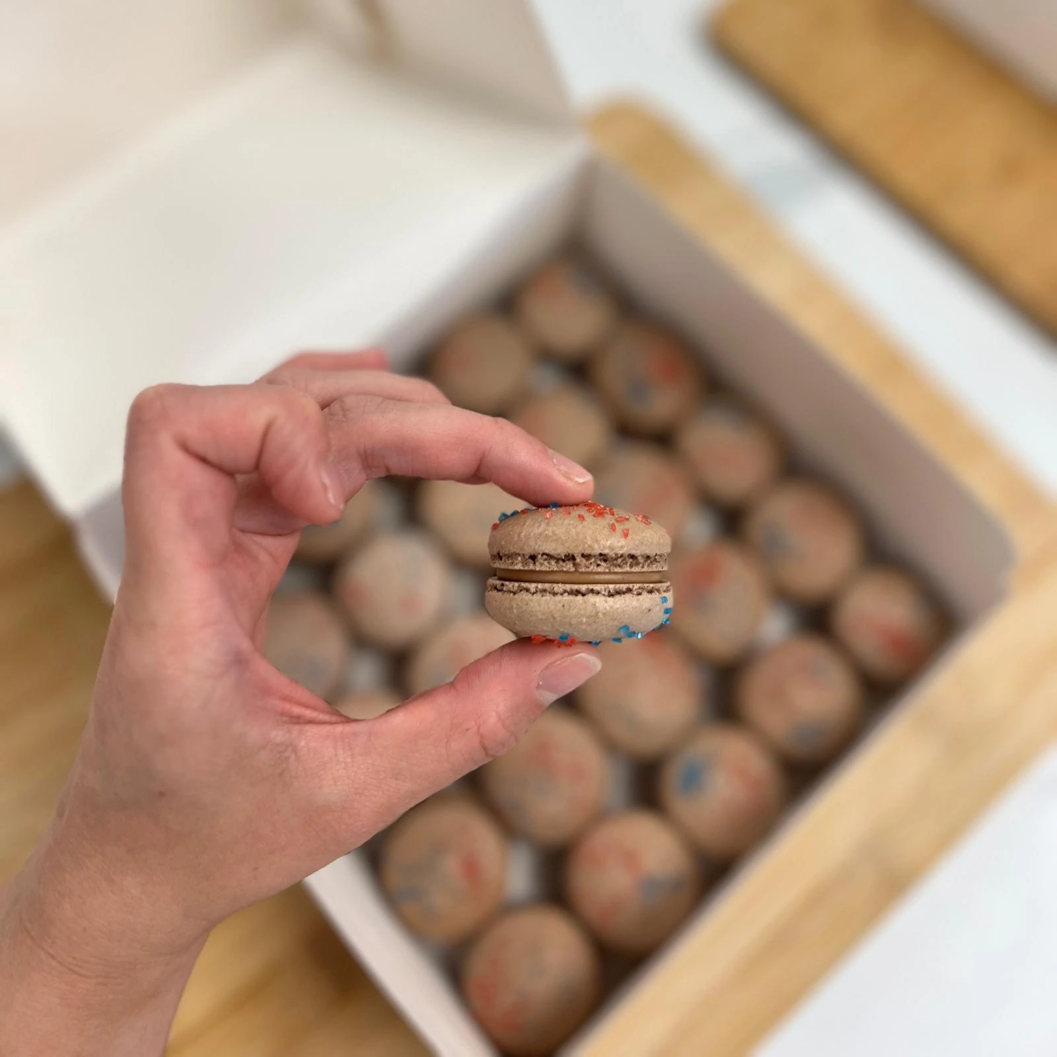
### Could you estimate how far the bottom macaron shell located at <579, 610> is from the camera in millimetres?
333 millimeters.

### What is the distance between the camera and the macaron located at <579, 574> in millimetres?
338 millimeters.

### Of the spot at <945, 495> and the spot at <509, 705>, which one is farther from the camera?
The spot at <945, 495>.

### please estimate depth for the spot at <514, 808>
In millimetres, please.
479 millimeters.

